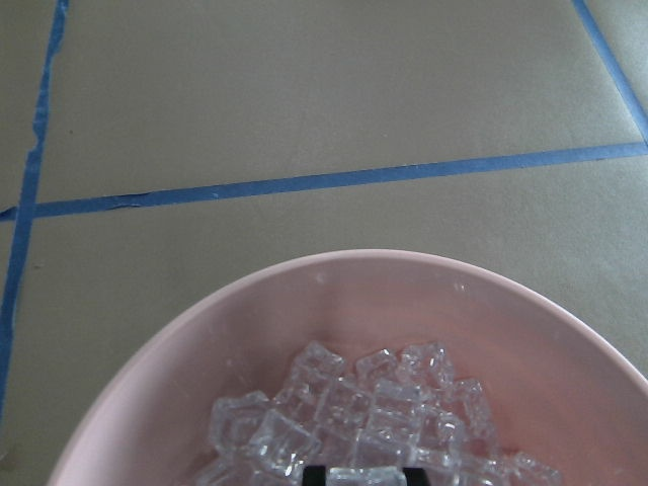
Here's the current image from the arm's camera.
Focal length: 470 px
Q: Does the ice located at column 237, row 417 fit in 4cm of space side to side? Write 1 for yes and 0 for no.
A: 1
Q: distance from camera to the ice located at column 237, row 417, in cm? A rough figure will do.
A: Roughly 20cm from the viewpoint.
